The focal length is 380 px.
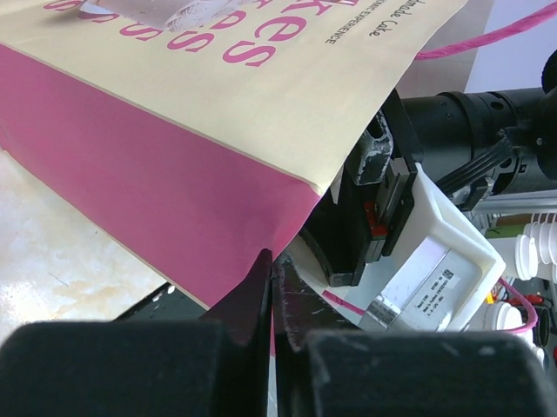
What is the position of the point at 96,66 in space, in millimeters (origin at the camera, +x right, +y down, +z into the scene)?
(-81, -63, 165)

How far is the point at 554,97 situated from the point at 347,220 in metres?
0.110

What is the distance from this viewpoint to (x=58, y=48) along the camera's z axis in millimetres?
179

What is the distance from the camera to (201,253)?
0.173 m

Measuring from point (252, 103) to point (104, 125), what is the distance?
74 millimetres

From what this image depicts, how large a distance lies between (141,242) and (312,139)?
5.04 inches

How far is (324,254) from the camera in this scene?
0.216 meters

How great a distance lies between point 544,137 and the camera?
0.171 meters

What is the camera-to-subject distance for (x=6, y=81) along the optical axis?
21.0 cm

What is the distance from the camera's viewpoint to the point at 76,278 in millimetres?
324

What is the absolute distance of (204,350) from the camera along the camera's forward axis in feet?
0.105

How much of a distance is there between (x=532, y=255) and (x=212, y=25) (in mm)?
838

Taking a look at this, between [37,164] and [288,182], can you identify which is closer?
[288,182]

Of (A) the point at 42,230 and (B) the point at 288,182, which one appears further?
(A) the point at 42,230

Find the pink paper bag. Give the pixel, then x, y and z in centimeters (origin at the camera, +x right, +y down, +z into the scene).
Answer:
(159, 174), at (-5.0, -1.5, 15.8)

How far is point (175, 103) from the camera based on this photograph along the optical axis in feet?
0.461

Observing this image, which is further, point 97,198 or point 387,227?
point 97,198

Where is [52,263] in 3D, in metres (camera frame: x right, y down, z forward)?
(-0.190, 0.047, 0.312)
